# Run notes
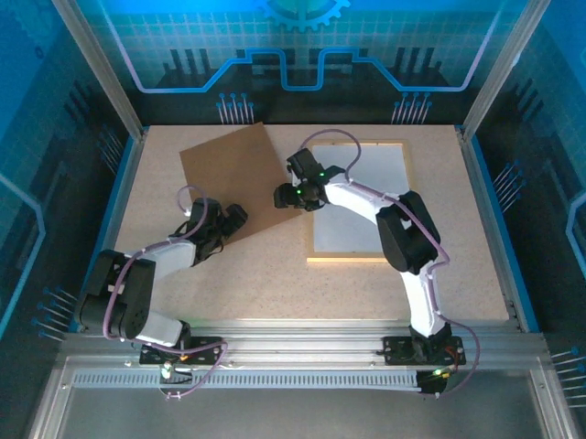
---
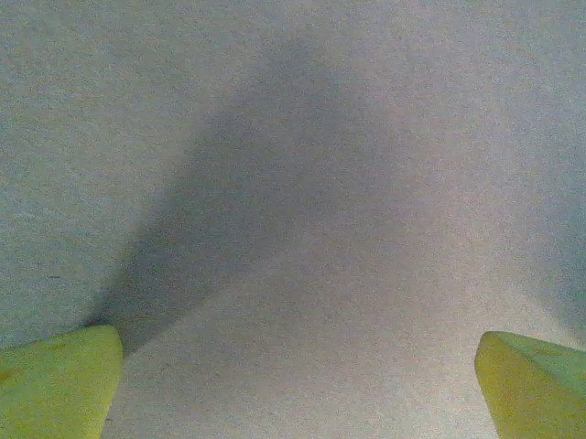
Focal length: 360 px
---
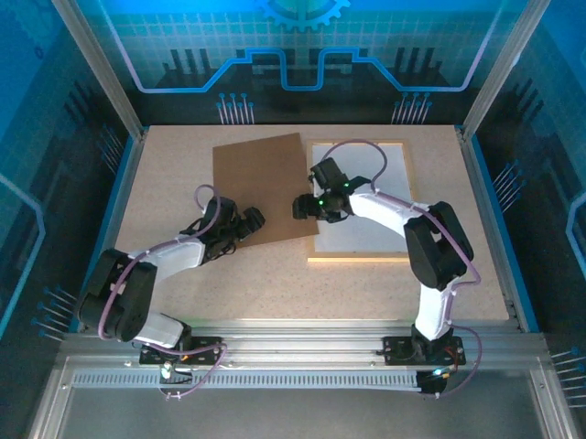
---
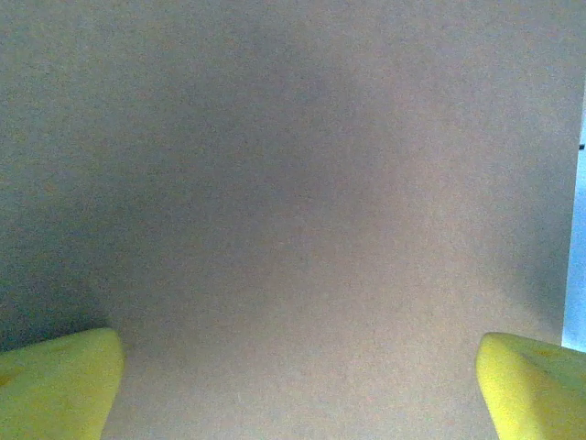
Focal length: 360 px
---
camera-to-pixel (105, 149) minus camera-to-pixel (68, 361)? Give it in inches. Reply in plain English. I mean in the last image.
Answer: Roughly 1.0 inches farther from the camera.
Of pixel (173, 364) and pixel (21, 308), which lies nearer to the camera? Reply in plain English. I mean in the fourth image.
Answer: That's pixel (21, 308).
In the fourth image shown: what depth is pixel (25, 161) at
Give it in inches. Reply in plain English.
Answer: I'd estimate 3.6 inches.
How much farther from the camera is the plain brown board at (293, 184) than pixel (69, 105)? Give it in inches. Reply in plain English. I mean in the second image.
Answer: The plain brown board at (293, 184) is farther by 1.5 inches.
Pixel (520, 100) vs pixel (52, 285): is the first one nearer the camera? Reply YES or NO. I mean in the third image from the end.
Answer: NO
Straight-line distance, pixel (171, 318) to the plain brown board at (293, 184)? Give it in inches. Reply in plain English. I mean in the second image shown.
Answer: About 2.5 inches apart.
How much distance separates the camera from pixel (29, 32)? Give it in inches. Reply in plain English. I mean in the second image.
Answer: About 3.6 inches.
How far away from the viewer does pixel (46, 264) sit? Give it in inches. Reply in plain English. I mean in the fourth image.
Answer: 3.6 inches from the camera.
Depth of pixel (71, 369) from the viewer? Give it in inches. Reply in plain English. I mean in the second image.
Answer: Roughly 2.9 inches from the viewpoint.
